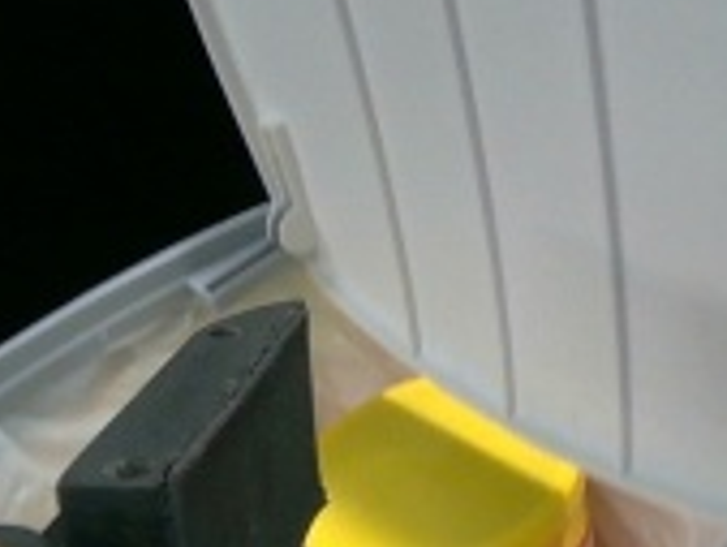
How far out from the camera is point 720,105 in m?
0.12

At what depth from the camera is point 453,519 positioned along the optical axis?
0.669 ft

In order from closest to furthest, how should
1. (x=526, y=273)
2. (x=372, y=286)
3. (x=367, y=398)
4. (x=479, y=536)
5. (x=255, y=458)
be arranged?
(x=255, y=458)
(x=526, y=273)
(x=479, y=536)
(x=372, y=286)
(x=367, y=398)

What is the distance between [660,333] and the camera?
0.15 metres

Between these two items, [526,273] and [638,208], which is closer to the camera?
[638,208]

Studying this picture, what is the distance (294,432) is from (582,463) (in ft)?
0.34

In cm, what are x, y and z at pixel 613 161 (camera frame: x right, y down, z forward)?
(3.8, -1.7, 13.9)

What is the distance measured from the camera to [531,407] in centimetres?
19.2

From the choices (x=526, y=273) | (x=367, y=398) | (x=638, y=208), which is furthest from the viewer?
(x=367, y=398)

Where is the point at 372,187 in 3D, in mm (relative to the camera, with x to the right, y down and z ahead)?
(3, -18, 205)

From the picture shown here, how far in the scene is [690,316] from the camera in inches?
5.53

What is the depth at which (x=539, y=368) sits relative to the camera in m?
0.18

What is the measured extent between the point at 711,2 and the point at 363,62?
0.278ft

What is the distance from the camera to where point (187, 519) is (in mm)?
74

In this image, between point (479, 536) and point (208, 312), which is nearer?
point (479, 536)

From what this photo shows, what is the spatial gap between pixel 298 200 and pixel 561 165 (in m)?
0.10

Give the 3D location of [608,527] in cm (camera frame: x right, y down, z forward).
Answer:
(6.2, 6.4, 22.7)

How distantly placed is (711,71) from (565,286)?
0.188 feet

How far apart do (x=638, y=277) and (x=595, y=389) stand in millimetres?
32

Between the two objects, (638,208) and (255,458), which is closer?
(255,458)

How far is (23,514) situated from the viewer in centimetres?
22.5

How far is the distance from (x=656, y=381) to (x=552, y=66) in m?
0.06

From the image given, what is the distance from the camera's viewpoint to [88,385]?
0.24 m
